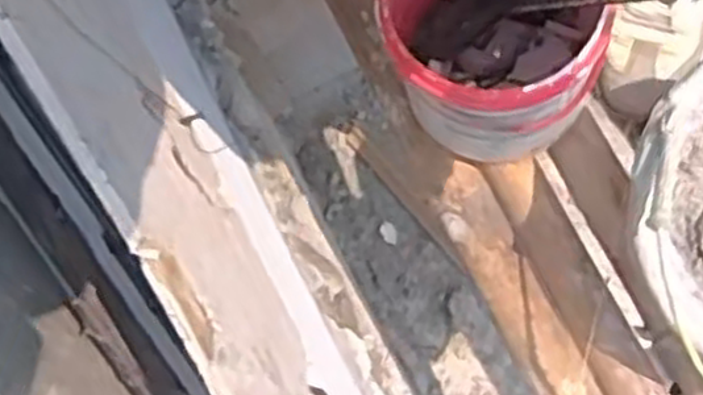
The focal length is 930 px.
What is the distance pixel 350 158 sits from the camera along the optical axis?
151.8 centimetres

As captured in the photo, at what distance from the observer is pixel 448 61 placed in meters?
0.88

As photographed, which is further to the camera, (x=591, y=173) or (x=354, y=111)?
(x=354, y=111)

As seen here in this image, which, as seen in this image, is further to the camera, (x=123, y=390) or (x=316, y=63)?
(x=316, y=63)

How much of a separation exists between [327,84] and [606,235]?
0.78 meters

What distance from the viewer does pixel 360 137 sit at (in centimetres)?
152.8

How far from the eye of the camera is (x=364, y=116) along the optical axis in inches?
60.51

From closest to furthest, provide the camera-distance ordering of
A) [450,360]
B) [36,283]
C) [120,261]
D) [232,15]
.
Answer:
[36,283] → [120,261] → [232,15] → [450,360]

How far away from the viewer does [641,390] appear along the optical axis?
2.684ft

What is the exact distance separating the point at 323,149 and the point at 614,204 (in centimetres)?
73.7

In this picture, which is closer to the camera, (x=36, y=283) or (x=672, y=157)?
(x=36, y=283)

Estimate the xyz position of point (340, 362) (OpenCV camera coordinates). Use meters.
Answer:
(-0.010, 0.154, 0.882)

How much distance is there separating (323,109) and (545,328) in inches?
30.64

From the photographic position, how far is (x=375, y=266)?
1478 mm

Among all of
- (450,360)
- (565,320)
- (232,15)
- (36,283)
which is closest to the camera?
(36,283)

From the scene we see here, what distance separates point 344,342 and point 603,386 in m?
0.24

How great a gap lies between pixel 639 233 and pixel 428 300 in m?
0.78

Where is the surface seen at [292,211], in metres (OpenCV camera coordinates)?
(-0.058, 0.014, 0.948)

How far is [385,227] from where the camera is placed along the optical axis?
149.2 centimetres

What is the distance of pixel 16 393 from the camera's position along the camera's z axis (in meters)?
0.44

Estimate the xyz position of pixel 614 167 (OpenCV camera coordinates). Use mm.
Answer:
(243, -27, 846)

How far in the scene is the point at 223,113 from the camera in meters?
0.96

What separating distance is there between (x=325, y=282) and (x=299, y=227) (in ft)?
0.21
